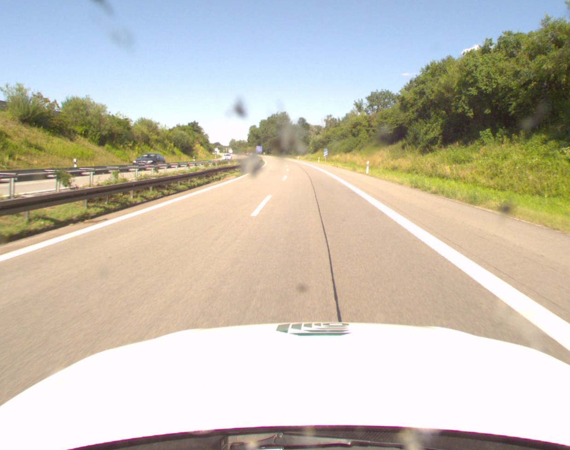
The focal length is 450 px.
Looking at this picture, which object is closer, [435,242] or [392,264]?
[392,264]

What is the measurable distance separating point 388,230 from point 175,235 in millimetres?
4263

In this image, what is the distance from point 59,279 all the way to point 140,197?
10492 mm

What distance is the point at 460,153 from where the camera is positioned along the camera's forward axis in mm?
28397

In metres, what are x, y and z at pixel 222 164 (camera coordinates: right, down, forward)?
(-4.96, -4.85, 35.71)

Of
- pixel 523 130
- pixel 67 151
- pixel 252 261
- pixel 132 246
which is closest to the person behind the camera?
pixel 252 261

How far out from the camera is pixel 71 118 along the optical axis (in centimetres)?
5478

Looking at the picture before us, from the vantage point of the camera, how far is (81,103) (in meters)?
55.1

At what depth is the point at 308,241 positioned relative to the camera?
8054 mm

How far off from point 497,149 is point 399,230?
58.8ft

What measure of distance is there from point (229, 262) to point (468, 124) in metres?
34.6

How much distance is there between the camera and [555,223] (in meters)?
9.16

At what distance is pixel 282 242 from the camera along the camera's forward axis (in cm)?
815

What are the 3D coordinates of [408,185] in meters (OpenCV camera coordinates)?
(6.25, -1.98, 22.14)

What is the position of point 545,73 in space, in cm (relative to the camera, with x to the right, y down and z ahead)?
(1403, -795, 2241)

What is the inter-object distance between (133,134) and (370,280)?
71665mm

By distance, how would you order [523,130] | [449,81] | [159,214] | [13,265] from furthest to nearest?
[449,81] → [523,130] → [159,214] → [13,265]

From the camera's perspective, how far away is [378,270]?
19.6 feet

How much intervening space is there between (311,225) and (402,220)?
2133 millimetres

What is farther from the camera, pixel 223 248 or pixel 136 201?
pixel 136 201

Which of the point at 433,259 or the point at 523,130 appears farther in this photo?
the point at 523,130

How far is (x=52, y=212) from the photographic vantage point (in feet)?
37.5

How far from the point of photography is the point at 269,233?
29.6 feet
